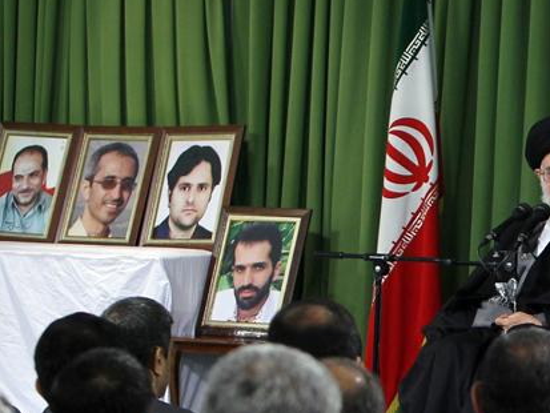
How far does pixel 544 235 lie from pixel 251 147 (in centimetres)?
262

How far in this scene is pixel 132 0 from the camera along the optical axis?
1245cm

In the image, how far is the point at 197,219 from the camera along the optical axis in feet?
37.6

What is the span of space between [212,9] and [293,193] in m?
1.13

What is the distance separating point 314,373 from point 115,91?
9.19 metres

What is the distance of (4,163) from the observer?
12.4m

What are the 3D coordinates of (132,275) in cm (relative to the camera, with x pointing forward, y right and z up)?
(1009, -64, -31)

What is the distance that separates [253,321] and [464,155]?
55.3 inches

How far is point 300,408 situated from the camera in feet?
10.9

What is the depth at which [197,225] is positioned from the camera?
1144cm

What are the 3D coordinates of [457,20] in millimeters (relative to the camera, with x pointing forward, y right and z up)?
(11112, 898, 914)

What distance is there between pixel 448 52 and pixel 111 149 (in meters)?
2.00

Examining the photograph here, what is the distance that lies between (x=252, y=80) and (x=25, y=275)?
2.00m

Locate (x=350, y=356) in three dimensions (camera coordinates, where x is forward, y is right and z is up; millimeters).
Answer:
(5777, 194, -383)

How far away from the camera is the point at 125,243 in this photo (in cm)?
1163

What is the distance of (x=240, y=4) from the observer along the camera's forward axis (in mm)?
12172

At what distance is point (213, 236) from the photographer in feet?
37.1

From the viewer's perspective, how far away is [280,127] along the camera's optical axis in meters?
11.9
